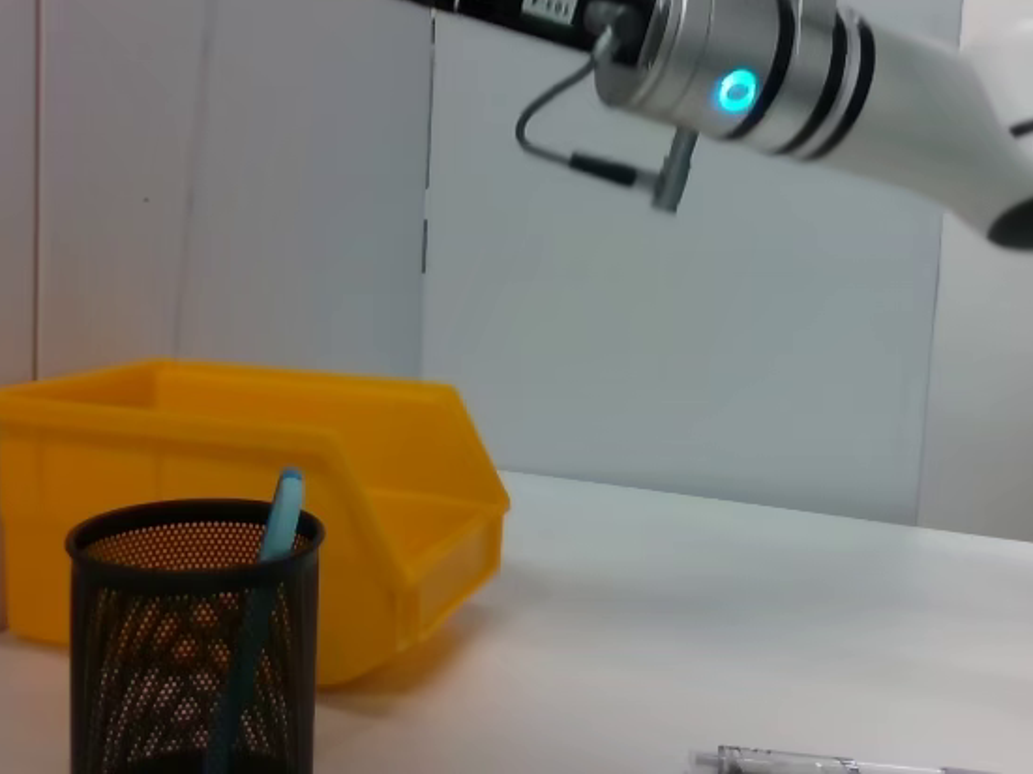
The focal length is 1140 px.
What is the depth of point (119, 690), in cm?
35.3
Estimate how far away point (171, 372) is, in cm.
63.9
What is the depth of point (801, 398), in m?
0.863
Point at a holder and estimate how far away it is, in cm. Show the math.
Location: (192, 645)
Endpoints: (72, 637), (315, 637)
Size in pixels = 315 - 72 = 243 px
True size ≈ 7.4 cm
Depth = focal length * true size / size in pixels = 1140 * 7.4 / 243 = 34.7 cm
